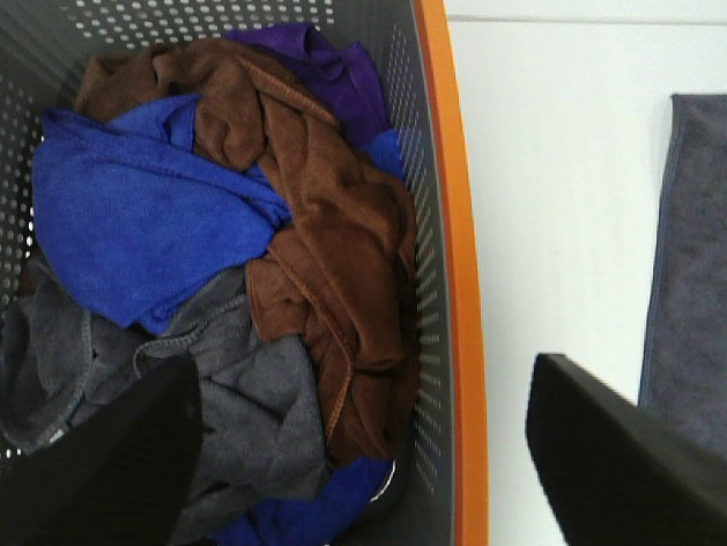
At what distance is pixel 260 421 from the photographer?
324 millimetres

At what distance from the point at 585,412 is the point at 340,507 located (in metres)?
0.277

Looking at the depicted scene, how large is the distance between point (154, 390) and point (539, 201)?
366mm

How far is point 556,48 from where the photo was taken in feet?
1.429

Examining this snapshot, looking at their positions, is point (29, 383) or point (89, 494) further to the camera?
point (29, 383)

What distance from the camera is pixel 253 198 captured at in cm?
37.1

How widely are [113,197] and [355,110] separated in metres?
0.168

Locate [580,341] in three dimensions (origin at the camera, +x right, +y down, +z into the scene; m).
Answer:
(0.152, 0.048, 0.404)

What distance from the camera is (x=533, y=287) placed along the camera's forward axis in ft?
1.343

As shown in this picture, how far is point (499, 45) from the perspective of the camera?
0.436m

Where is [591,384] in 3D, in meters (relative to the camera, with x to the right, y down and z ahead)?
(0.041, 0.020, 0.104)

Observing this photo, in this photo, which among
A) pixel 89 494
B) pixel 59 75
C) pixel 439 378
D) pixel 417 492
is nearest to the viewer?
pixel 89 494

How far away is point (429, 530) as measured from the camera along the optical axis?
0.902ft

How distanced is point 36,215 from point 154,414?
305mm

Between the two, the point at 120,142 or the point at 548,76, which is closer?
the point at 120,142

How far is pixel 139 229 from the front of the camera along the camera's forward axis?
34.9 centimetres

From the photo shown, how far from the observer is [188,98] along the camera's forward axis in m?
0.340

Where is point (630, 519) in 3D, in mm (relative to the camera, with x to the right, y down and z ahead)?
(38, 35, 83)

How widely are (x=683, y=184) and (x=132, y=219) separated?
0.382 m

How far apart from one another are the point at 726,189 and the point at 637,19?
14.7 cm

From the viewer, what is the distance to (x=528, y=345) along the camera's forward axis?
0.404 meters

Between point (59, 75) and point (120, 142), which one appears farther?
point (59, 75)

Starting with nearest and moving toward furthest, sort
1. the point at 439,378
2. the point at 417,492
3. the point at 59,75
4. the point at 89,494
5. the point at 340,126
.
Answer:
the point at 89,494 < the point at 439,378 < the point at 417,492 < the point at 340,126 < the point at 59,75
